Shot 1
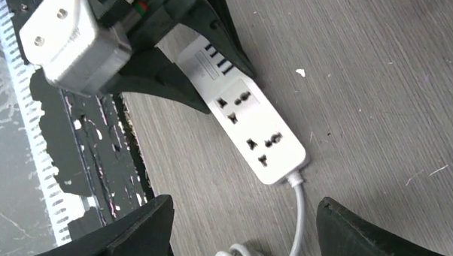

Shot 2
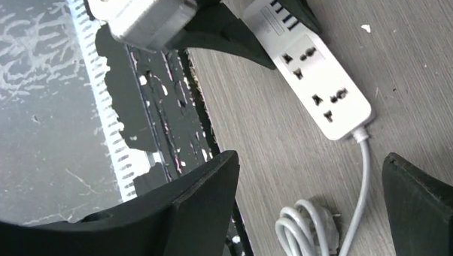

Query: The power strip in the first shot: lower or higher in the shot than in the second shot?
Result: lower
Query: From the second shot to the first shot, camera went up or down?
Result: up
